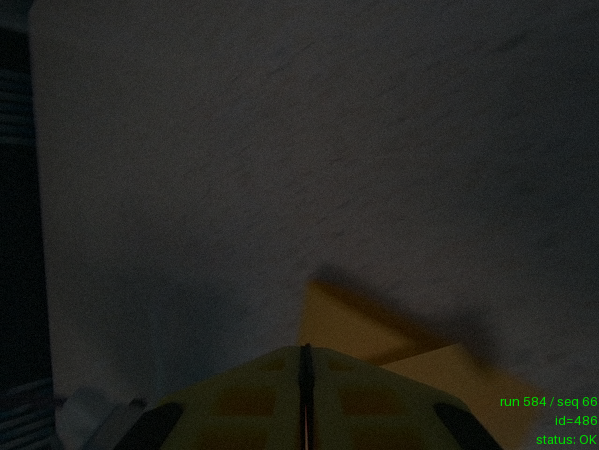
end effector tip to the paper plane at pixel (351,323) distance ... 6.6 centimeters
